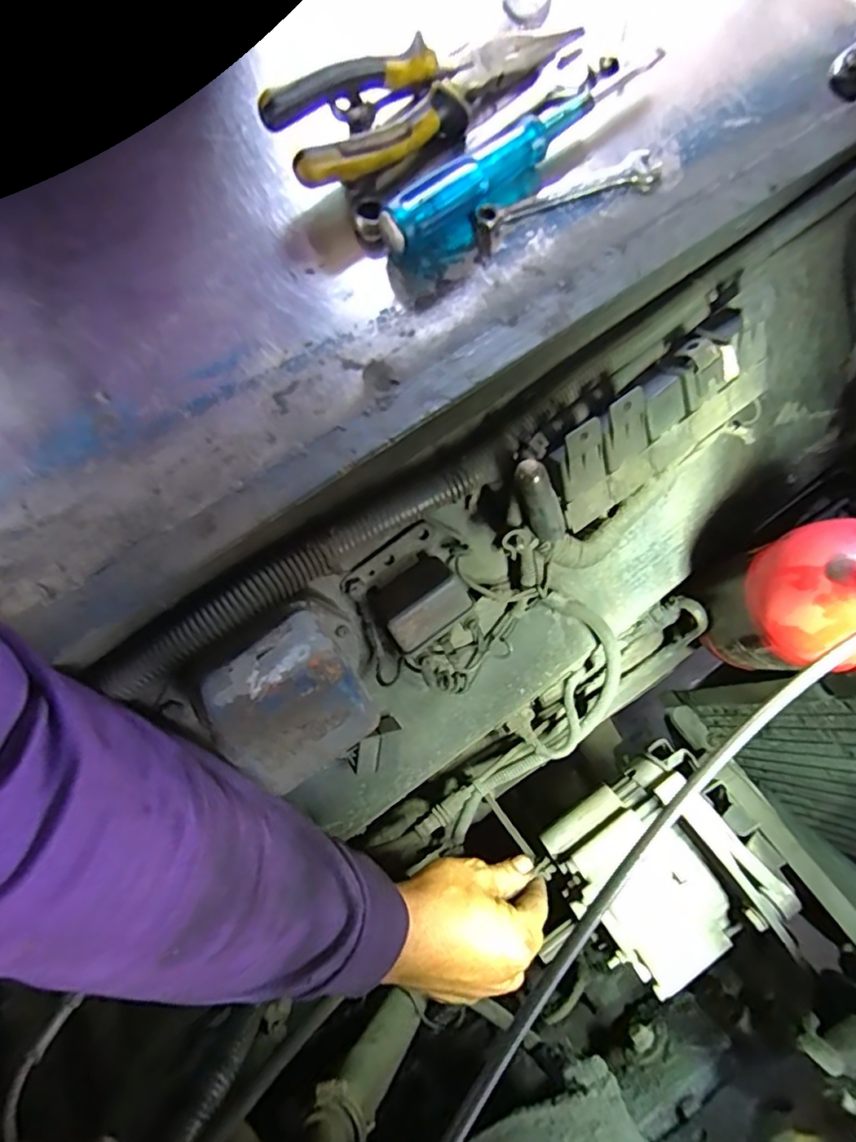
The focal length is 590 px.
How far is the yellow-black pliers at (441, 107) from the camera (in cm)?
31.8
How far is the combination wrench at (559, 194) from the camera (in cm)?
32.5
